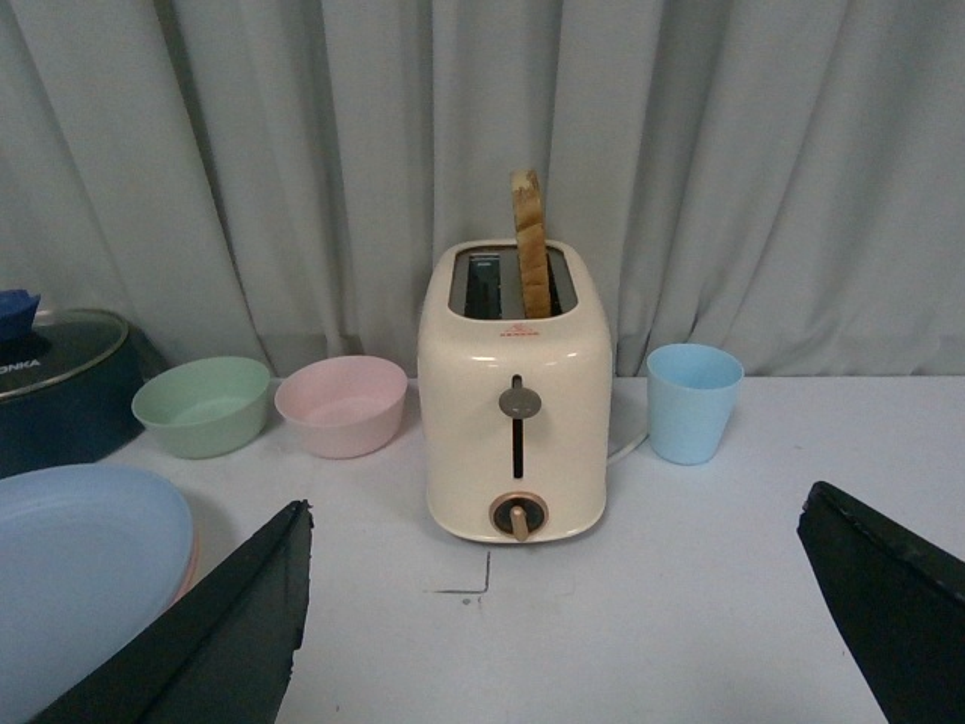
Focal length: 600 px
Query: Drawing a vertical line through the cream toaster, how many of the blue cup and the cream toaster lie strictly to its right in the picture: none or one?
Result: One.
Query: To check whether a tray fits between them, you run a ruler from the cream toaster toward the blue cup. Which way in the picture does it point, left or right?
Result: Right.
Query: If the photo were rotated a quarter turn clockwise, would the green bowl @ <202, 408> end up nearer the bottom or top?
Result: Top.
